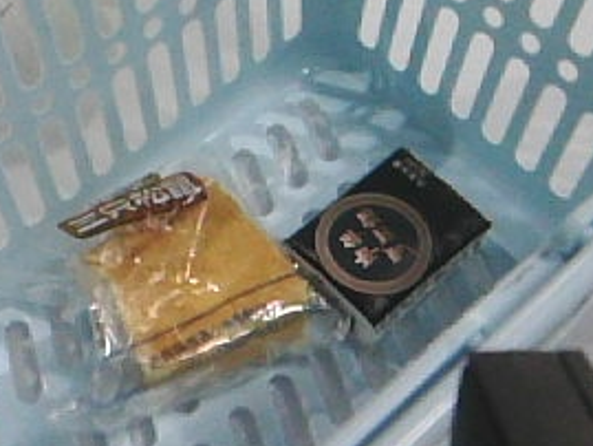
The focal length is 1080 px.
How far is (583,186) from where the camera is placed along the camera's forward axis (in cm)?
45.3

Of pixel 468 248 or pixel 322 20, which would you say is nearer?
pixel 468 248

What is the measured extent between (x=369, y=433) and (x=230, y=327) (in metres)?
0.16

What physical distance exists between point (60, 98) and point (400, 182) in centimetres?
14.9

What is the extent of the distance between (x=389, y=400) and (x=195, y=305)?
162 mm

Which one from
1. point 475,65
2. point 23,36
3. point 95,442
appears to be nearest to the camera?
point 23,36

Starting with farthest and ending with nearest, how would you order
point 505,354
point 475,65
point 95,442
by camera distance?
point 475,65 → point 95,442 → point 505,354

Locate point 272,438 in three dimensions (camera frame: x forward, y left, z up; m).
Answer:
(0.435, 0.010, -0.085)

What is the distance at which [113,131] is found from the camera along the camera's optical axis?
0.47 m

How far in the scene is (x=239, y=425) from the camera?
0.44 m

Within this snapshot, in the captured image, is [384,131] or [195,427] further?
[384,131]

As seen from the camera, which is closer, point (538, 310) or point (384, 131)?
point (538, 310)

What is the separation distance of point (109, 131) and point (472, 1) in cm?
16.6

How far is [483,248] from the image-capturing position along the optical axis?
0.48 m

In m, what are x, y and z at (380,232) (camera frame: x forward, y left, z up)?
(0.457, -0.035, -0.004)

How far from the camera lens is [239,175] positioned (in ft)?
1.63

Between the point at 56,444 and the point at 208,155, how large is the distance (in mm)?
149

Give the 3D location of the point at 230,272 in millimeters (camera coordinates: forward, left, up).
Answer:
(421, 26, -19)

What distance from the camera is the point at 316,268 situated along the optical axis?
44.9cm

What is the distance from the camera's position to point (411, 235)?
457 mm

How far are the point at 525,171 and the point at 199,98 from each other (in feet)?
0.50

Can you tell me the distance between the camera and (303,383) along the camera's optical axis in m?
0.45

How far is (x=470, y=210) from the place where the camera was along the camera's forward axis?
1.528 ft
